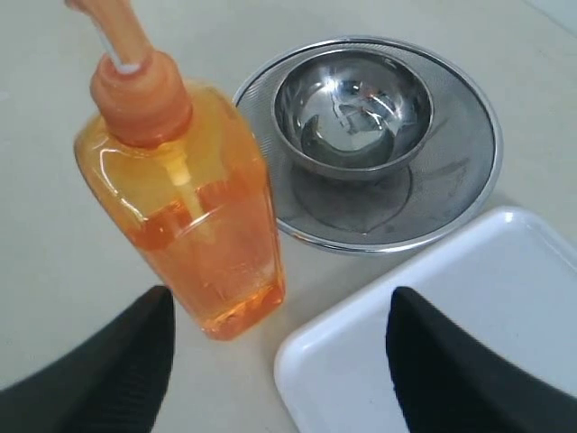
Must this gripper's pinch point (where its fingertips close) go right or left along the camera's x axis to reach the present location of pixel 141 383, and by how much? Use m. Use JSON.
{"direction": "left", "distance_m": 0.029}

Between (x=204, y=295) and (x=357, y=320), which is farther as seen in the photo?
(x=357, y=320)

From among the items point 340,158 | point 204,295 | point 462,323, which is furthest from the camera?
point 340,158

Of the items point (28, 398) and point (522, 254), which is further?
point (522, 254)

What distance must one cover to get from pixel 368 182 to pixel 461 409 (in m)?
0.32

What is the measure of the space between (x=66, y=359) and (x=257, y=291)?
222 millimetres

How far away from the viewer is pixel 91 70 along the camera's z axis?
51.6 centimetres

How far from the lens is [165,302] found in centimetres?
10.4

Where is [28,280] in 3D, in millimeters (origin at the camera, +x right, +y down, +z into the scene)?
(-216, 69, 376)

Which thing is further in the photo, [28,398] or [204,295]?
[204,295]

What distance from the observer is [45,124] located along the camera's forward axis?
0.47 meters

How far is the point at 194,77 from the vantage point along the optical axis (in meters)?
0.51

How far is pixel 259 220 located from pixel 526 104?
1.189ft

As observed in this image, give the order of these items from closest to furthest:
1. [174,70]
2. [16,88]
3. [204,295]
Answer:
[174,70] → [204,295] → [16,88]

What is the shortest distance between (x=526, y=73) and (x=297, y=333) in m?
0.38

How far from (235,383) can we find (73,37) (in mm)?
460

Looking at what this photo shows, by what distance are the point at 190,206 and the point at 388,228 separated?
0.22 metres

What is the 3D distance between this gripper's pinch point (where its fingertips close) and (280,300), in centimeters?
23.2

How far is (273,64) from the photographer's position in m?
0.41

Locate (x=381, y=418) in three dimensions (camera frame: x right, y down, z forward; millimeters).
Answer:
(65, 151, 308)

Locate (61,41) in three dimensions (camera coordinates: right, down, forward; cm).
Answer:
(-27.4, -19.0, 54.7)

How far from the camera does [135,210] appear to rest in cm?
19.3

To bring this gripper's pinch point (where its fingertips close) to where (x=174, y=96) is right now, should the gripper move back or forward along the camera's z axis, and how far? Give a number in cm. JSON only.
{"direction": "forward", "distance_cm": 6.0}

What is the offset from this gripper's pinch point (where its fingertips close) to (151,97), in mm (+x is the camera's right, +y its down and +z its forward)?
(-52, -71, 55)

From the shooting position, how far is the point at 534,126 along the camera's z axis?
17.58 inches

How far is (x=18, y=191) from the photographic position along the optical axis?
42.6cm

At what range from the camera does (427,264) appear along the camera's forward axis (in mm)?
366
